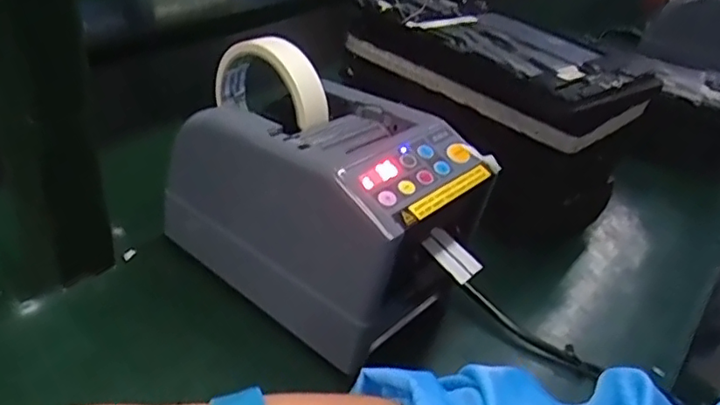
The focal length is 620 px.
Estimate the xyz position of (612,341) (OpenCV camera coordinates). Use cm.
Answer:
(18.6, 10.3, 45.9)

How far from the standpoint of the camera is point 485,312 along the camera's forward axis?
1.473ft

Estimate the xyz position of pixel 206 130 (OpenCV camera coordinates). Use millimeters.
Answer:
(-99, -46, 401)

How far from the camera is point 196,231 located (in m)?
0.446

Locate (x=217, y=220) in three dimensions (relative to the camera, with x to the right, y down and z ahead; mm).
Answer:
(-97, 12, 423)

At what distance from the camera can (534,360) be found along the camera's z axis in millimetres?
431

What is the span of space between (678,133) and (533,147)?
1.196 feet

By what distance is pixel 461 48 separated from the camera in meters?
0.540

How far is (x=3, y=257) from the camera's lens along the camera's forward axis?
0.442 meters

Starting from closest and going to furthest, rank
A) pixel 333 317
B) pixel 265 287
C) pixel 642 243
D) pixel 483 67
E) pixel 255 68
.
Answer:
pixel 333 317 < pixel 265 287 < pixel 255 68 < pixel 483 67 < pixel 642 243

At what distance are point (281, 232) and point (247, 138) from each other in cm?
6.1

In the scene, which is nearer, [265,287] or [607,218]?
[265,287]

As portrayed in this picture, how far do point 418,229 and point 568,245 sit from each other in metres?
0.261

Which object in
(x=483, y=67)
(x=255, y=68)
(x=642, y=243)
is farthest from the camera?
(x=642, y=243)

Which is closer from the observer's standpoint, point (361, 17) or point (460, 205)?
point (460, 205)

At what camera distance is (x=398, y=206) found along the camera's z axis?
331 millimetres

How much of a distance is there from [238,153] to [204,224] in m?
0.076

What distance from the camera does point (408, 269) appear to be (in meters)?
0.362

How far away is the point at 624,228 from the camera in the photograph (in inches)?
23.61

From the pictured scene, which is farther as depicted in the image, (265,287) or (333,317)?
(265,287)

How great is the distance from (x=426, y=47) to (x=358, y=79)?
8.4 centimetres

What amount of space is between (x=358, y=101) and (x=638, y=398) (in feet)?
0.814

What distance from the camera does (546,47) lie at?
61.8 centimetres
